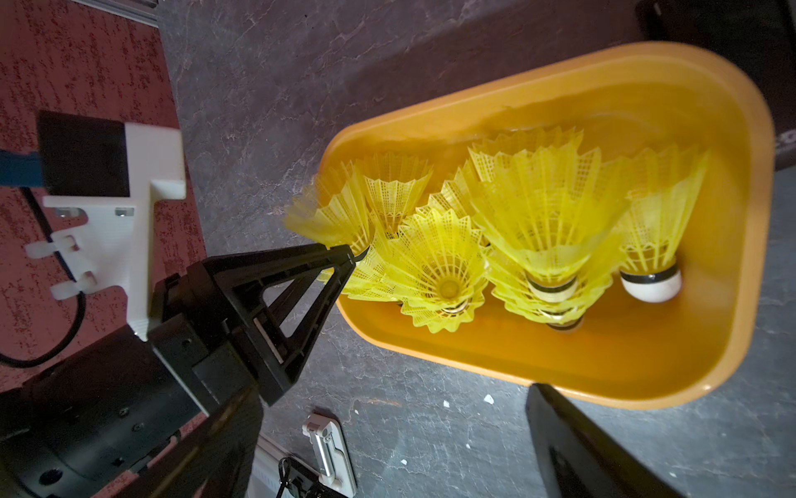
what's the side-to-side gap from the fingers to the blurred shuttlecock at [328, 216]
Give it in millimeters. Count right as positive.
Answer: -49
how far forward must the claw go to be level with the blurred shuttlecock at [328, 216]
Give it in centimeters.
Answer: 12.7
